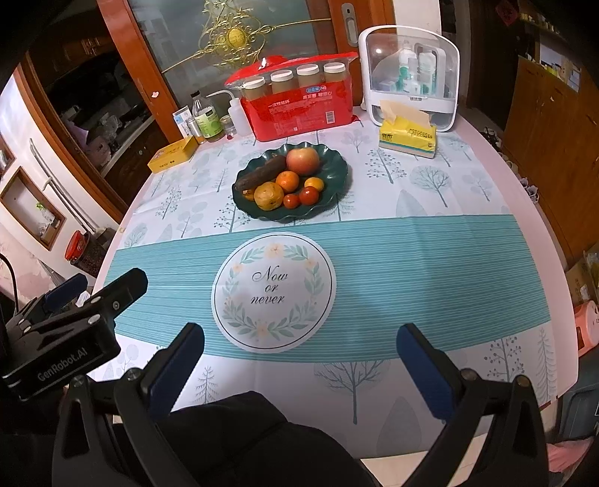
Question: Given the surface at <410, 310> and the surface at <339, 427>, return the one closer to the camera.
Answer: The surface at <339, 427>

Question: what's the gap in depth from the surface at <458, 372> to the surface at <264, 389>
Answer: 20.4 cm

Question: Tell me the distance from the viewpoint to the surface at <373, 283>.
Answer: 31.7 cm

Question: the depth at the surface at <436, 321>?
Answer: 26.6 cm

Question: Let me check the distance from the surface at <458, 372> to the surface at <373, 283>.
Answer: 25.7 cm

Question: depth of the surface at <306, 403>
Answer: 25.0 cm

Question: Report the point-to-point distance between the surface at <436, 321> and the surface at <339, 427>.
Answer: 19.0 cm

